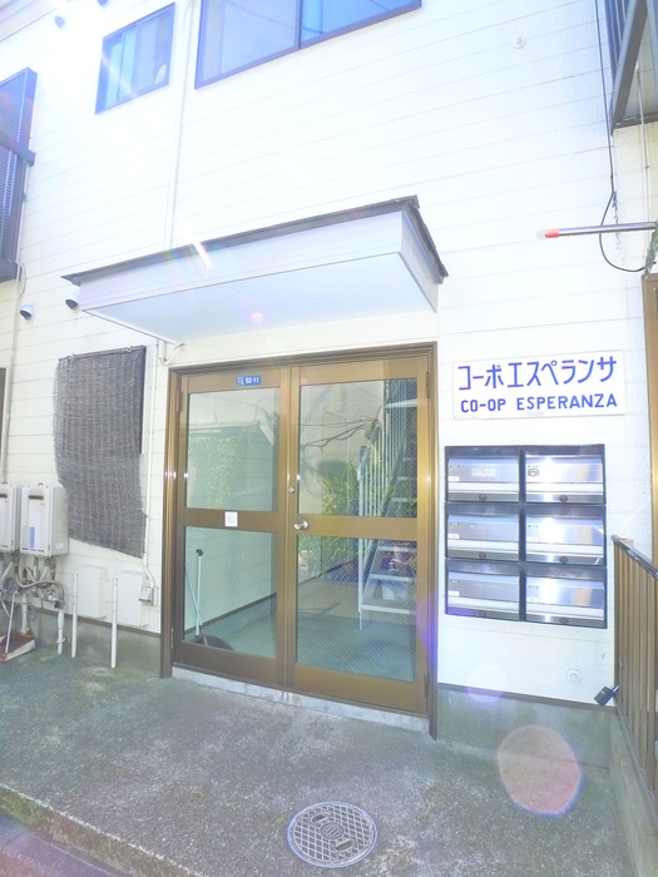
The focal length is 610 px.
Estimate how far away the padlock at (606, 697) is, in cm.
266.3
